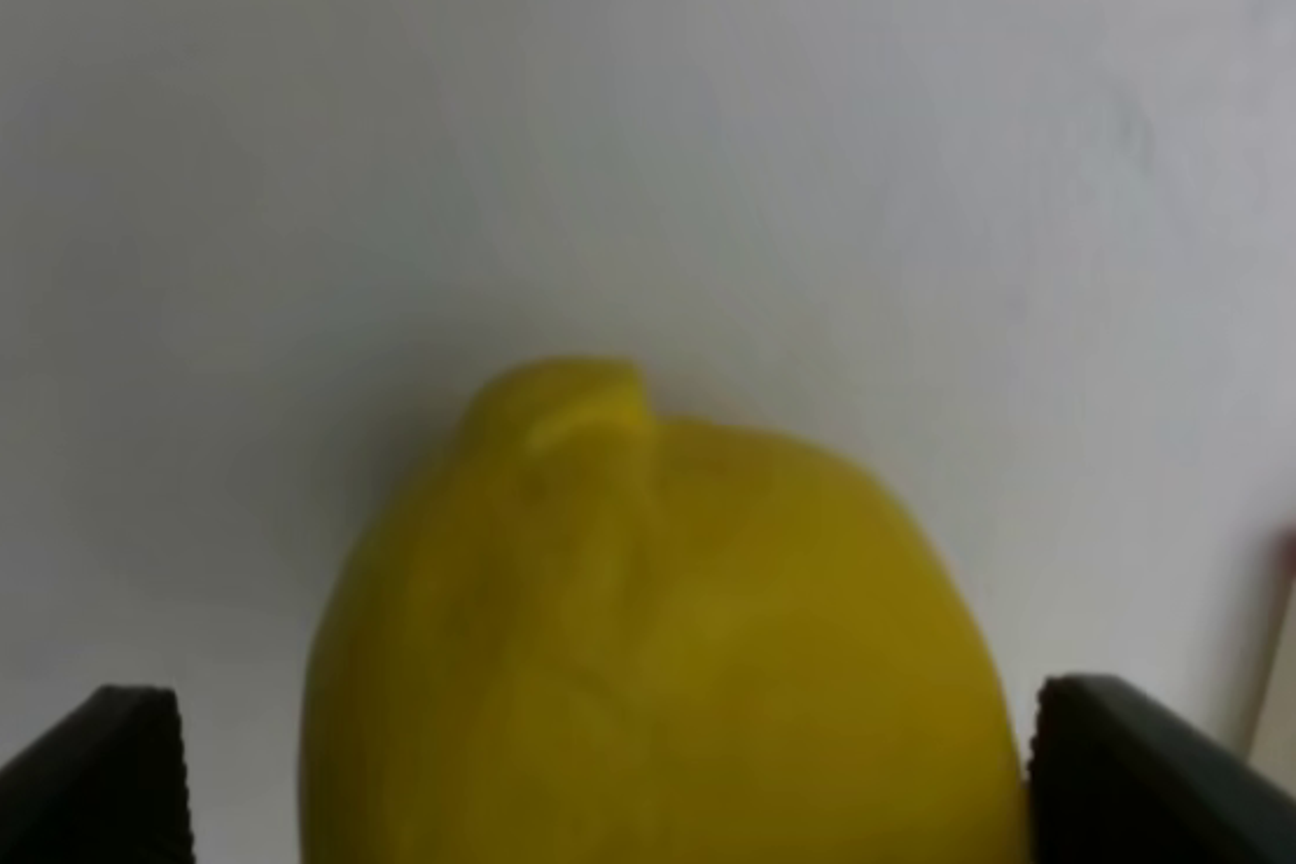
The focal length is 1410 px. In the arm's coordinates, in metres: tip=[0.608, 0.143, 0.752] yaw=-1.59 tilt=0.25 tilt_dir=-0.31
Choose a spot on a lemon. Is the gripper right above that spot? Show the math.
Lemon: at (666, 685)
Where the gripper would land: (600, 731)
Error right in the picture ≈ 0.002 m
Error up in the picture ≈ 0.015 m
Picture right, in the arm's axes = (cos(yaw), sin(yaw)) = (cos(-1.59), sin(-1.59)) = (-0.019, -1.000)
Picture up, in the arm's axes = (-sin(yaw), cos(yaw)) = (1.000, -0.019)
Move = error right × picture right + error up × picture up = 0.002 × (-0.019, -1.000) + 0.015 × (1.000, -0.019) = (0.015, -0.002) m
Target = tip + move = (0.608, 0.143) + (0.015, -0.002) = (0.623, 0.141) m
Length of the move = √(0.015² + (-0.002)²) = 0.015 m
Lined up (within 0.02 m)? 0.015 < 0.02, so yes
